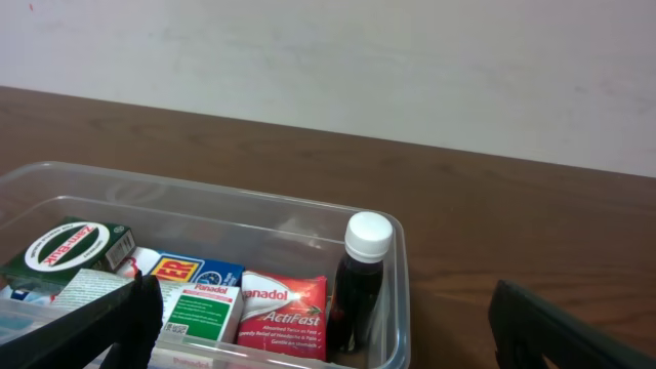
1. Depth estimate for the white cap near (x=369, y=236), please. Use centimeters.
20.4 cm
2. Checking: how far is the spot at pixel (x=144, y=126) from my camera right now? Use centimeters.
59.1 cm
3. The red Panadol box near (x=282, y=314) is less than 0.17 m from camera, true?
nope
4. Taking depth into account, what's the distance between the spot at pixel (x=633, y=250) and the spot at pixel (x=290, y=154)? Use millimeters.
464 mm
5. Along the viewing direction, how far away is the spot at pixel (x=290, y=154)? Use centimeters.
53.9 cm
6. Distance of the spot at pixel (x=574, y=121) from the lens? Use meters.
0.525 m
